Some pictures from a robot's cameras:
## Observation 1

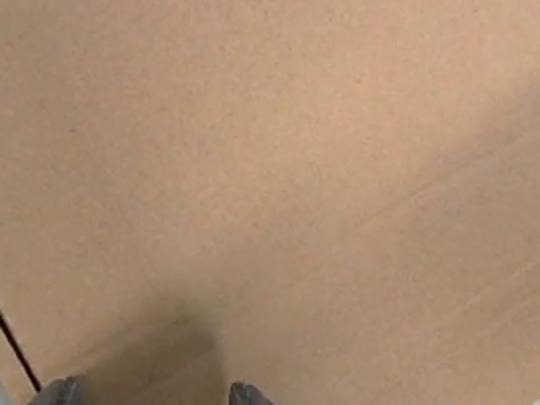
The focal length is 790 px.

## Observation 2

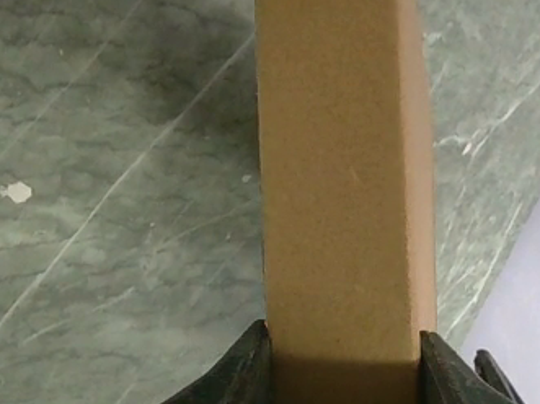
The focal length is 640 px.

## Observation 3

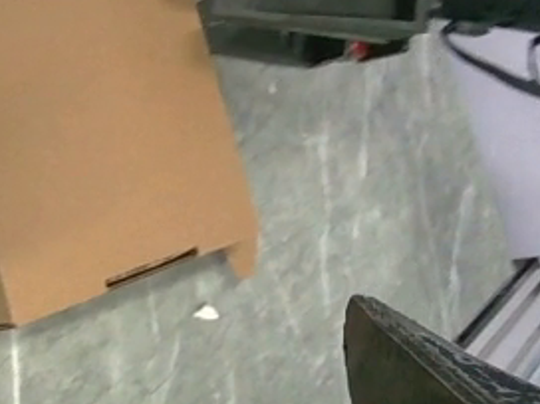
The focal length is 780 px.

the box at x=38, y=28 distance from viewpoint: 28.6 centimetres
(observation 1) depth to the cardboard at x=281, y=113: 17.0 centimetres
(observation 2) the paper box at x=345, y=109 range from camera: 12.7 centimetres
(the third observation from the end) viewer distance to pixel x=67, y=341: 14.8 centimetres
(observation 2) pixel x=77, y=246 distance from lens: 23.5 centimetres
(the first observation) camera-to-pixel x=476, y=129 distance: 19.0 centimetres
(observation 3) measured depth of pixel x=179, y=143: 33.2 centimetres
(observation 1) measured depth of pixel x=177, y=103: 16.0 centimetres
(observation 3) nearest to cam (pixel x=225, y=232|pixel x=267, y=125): Pixel x=225, y=232
